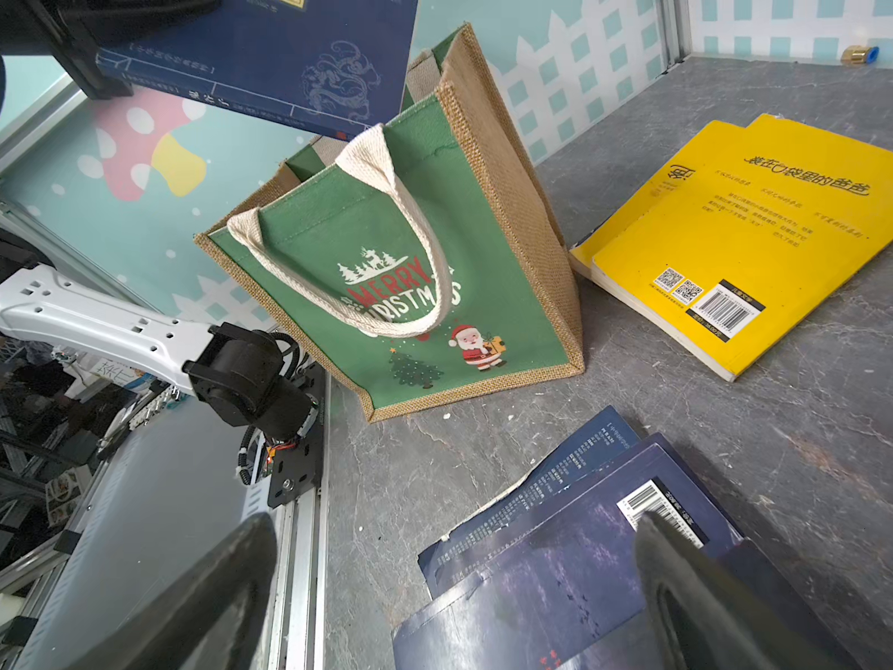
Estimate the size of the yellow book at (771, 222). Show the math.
True size: about 21.3 cm
Opposite edges: (656, 323), (862, 143)
Apparent size = sqrt((862 - 656)^2 + (323 - 143)^2) = 274 px
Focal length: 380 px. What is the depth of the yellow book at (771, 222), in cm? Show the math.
Depth = focal length * true size / apparent size = 380 * 21.3 / 274 = 29.5 cm
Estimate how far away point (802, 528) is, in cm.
21.1
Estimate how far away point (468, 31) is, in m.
0.324
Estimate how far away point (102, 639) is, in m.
0.434
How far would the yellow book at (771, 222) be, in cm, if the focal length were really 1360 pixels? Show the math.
Depth = focal length * true size / apparent size = 1360 * 21.3 / 274 = 105.7 cm
